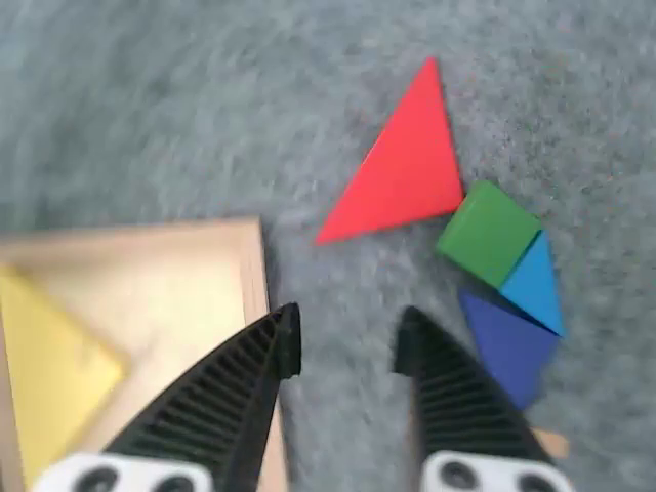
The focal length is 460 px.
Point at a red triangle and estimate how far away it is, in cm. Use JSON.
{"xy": [406, 181], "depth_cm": 20.5}
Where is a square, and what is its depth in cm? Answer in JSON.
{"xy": [490, 231], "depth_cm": 20.4}
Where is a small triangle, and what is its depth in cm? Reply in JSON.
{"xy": [529, 286], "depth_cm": 20.5}
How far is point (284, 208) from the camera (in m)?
0.21
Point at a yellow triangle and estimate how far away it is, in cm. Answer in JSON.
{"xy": [65, 373], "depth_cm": 19.9}
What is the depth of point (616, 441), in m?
0.21
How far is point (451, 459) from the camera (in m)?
0.07
